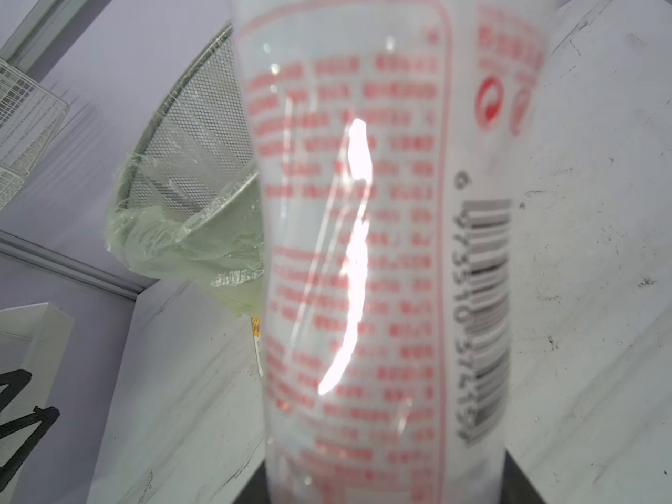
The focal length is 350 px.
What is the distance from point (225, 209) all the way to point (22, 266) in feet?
2.720

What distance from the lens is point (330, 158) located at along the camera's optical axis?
53mm

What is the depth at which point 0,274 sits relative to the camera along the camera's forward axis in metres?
0.787

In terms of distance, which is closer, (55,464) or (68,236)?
(55,464)

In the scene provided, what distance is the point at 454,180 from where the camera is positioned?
51 mm

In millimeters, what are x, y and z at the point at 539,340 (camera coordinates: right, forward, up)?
(203, 326, -82)

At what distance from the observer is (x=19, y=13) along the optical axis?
1.645 ft

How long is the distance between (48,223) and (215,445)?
55.0 cm

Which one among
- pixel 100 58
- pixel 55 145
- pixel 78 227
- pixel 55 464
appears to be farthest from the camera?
pixel 78 227

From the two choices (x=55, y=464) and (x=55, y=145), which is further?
(x=55, y=464)

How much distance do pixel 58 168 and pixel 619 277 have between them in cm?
85.1

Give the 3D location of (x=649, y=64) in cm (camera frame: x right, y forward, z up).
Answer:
(36.9, 36.6, 20.5)

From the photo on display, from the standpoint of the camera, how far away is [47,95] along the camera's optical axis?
578 millimetres

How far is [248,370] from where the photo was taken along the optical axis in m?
0.572

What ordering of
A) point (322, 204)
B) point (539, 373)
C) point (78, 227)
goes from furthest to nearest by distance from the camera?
point (78, 227) → point (539, 373) → point (322, 204)

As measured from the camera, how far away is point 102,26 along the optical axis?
1.689 ft

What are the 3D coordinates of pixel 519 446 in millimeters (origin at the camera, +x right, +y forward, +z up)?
(168, 303, -166)

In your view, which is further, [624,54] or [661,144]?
[624,54]

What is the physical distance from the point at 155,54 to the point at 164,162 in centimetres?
25.8

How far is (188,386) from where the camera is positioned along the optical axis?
651 millimetres

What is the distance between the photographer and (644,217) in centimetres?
30.9

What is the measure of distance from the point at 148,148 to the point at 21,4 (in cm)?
29.7

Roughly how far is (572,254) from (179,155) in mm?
423
